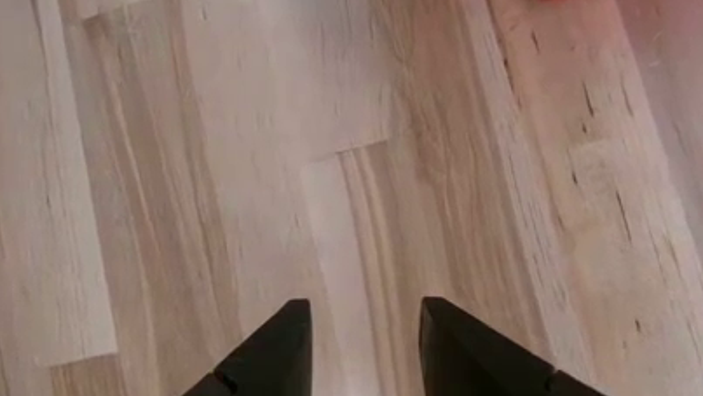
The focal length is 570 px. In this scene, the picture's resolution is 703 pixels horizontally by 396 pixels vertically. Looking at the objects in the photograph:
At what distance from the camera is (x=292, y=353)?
3.13 inches

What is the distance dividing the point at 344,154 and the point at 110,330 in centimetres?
12.0

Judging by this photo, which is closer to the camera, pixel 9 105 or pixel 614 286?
pixel 614 286

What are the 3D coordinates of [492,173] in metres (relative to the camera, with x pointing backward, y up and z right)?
(-0.221, 0.009, 0.054)

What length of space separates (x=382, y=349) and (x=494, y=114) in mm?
100

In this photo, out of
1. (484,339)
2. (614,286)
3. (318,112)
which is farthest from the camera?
(318,112)

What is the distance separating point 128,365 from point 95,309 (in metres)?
0.027

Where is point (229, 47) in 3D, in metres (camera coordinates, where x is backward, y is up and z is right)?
(-0.239, 0.063, -0.052)

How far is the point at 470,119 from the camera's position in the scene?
225 mm

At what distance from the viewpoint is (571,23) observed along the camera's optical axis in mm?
227

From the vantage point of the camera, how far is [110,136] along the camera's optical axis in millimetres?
238

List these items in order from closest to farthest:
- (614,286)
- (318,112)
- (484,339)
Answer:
1. (484,339)
2. (614,286)
3. (318,112)

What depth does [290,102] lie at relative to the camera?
233 millimetres

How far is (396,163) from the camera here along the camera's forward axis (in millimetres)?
225

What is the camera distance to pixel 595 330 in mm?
209

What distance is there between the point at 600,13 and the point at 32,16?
24.0 centimetres

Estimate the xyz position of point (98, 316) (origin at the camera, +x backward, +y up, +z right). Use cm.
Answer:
(-22.7, -4.9, -10.5)

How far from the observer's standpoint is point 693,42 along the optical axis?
22.2cm

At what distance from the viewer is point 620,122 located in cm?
22.0

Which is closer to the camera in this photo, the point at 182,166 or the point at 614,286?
the point at 614,286

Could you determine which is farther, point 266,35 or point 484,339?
point 266,35

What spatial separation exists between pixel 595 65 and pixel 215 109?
0.494 feet

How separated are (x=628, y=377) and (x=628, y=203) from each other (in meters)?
0.063
